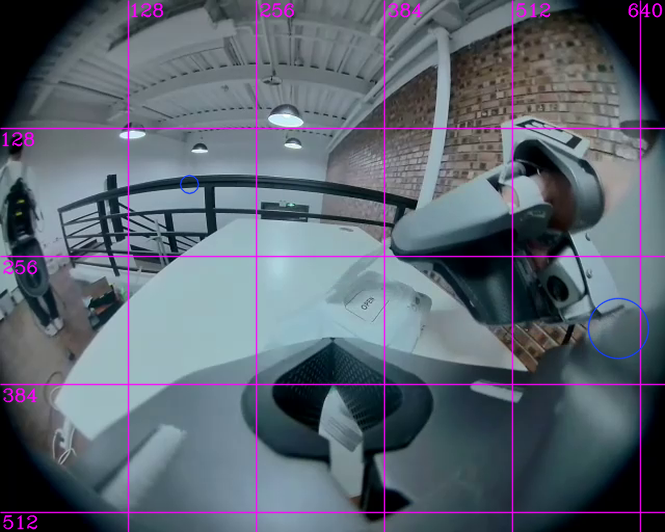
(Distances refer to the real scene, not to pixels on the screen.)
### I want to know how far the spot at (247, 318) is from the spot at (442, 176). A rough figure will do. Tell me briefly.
It's about 5 ft.

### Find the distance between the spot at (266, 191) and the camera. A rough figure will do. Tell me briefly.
The spot at (266, 191) sits about 17 ft away.

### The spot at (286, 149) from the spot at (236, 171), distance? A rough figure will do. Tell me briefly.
6 ft

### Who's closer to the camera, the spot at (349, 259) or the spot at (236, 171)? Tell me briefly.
The nearer one is the spot at (349, 259).

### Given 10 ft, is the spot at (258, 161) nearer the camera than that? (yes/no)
No

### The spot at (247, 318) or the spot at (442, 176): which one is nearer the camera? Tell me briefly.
That's the spot at (247, 318).

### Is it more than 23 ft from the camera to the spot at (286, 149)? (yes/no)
No

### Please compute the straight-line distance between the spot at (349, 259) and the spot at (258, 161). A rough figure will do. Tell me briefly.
I'd say 20 ft.

